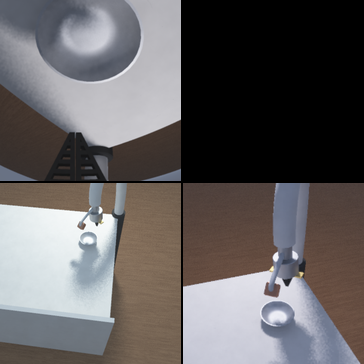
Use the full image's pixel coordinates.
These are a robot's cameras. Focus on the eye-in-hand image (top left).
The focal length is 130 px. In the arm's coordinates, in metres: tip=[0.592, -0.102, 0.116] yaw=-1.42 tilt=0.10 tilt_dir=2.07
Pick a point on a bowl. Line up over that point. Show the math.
Bowl: at (89, 33)
Spot straight below the gripper: (82, 72)
Offset right in the picture: about 0.005 m
Offset up in the picture: about 0.057 m
Picture right, in the arm's axes = (cos(yaw), sin(yaw)) = (cos(-1.42), sin(-1.42)) = (0.150, -0.989)
Picture up, in the arm's axes = (-sin(yaw), cos(yaw)) = (0.989, 0.150)
Move = offset right * picture right + offset up * picture up = 0.005 * (0.150, -0.989) + 0.057 * (0.989, 0.150) = (0.057, 0.004) m
New position = tip + move = (0.592, -0.102) + (0.057, 0.004) = (0.649, -0.098) m
Length of the move = sqrt(0.057^2 + 0.004^2) = 0.057 m
Lined up already (within 0.02 m)? 0.057 >= 0.02, so no
